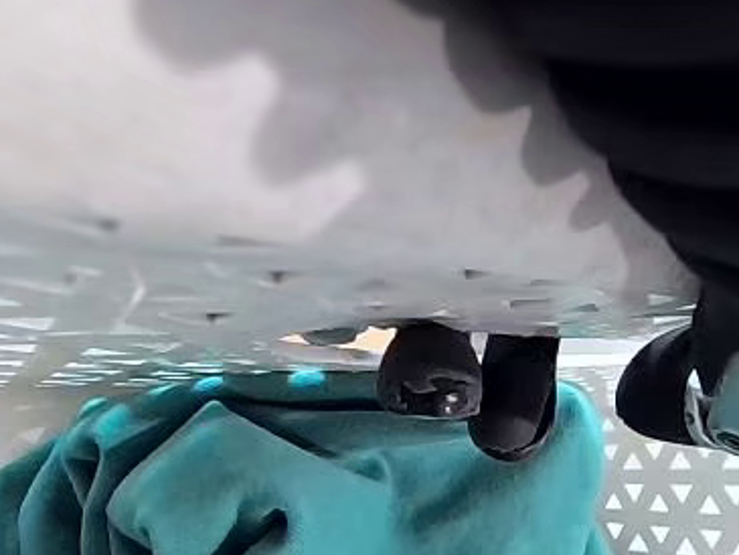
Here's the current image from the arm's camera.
What's the camera's distance to pixel 320,65? Roughly is fine. Reply in plain English.
Pixel 320,65 appears at a camera distance of 52 millimeters.
From pixel 237,294, how far is pixel 507,351? Roughly is fine. Reply in plain English.
The distance of pixel 237,294 from pixel 507,351 is about 63 millimeters.
For this image, determine the depth of pixel 507,351. Roughly is fine. Reply in plain English.
Measured from the camera, pixel 507,351 is 126 millimeters away.
What distance separates pixel 320,65 from pixel 450,345? Roughly is fine. Reply in plain English.
Taking depth into account, pixel 320,65 and pixel 450,345 are 67 millimeters apart.
If I drew a straight line from pixel 310,199 to pixel 333,189, how long would it be? Roughly is fine. Reply in plain English.
Between pixel 310,199 and pixel 333,189, the distance is 2 millimeters.
Tell me which of pixel 450,345 and pixel 138,505 sits nearer to the lens. Reply in plain English.
Out of pixel 450,345 and pixel 138,505, closest to the camera is pixel 450,345.
